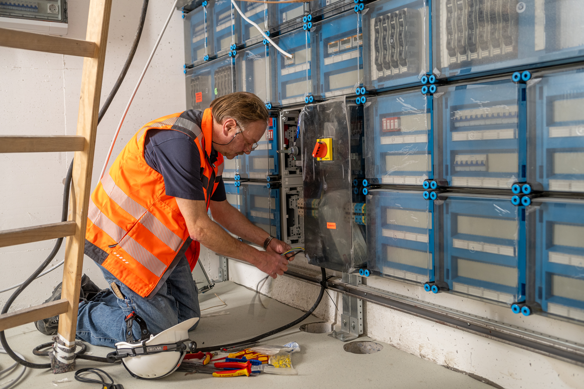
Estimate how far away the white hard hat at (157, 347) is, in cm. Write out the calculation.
Edge pixels: (115, 346), (198, 318)
Actual size ≈ 34.8 cm
Apparent size = √((198 − 115)² + (346 − 318)²) = 88 px
Focal length ≈ 420 px
Distance from the camera = focal length × actual size / apparent size = 420 × 34.8 / 88 = 166.1 cm
